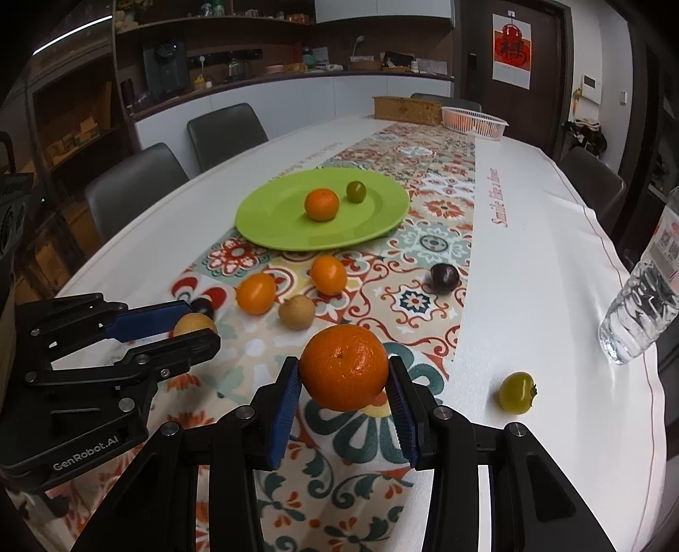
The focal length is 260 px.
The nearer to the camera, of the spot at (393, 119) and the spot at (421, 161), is the spot at (421, 161).
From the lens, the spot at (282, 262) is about 26.3 cm away.
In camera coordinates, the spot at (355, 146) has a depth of 56.0 cm.
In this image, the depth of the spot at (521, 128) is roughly 150.6 cm.
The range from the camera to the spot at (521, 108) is 138.7 cm.
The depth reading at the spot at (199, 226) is 33.7 cm.
